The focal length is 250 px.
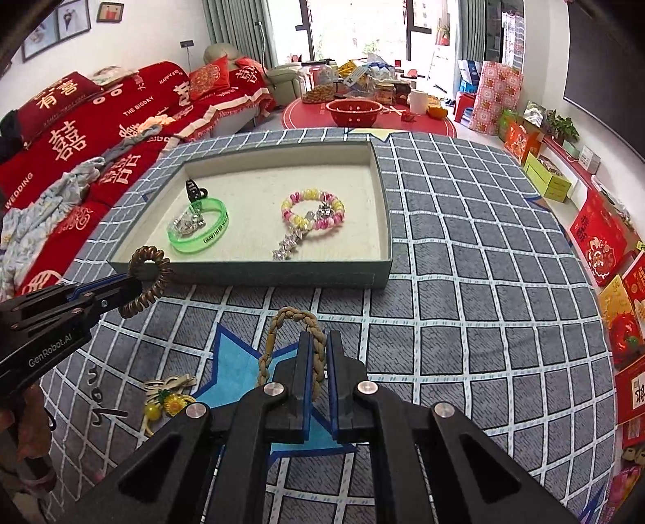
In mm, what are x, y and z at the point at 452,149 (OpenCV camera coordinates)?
(221, -194, 359)

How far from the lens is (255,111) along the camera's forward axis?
186.3cm

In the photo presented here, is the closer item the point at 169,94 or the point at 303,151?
the point at 303,151

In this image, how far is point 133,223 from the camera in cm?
24.2

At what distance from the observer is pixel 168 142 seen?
95.6cm

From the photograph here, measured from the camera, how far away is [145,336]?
18.1cm

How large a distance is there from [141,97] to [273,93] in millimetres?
1230

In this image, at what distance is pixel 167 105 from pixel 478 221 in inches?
84.24

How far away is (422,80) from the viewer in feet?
10.838

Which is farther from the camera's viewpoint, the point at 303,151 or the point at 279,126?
the point at 279,126

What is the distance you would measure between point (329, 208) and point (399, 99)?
1.012 meters

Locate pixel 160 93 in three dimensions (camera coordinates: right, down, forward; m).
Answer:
(-1.244, -1.354, 1.329)

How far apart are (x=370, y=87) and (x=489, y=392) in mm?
1245

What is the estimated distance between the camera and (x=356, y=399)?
68 mm

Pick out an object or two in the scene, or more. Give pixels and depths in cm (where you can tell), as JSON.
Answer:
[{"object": "box", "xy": [250, 268], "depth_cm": 18.7}, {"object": "red sofa", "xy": [99, 131]}, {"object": "coil", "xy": [154, 283]}, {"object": "tan braided bracelet", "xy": [283, 324]}]

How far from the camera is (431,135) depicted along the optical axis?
1.301 feet

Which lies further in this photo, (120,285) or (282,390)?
(120,285)

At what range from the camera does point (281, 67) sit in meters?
2.183
